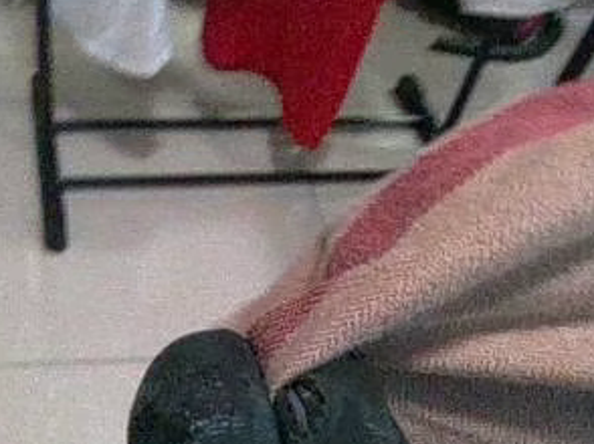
### What's the depth of the pinched fabric @ 489,334 in this frame?
0.096 meters

### Find which of the point at 481,410 and the point at 370,432 lies farther from the camera.
the point at 481,410

### Give me the depth of the point at 31,356.
0.942 meters

### Depth reading at the point at 550,376?
0.094 meters

### Distance of the point at 217,394 from the lens?
0.070 meters

### Pick the farther one: the point at 431,396 or the point at 59,257.
the point at 59,257

### need distance the pinched fabric @ 489,334 to the point at 481,410
0.013 meters

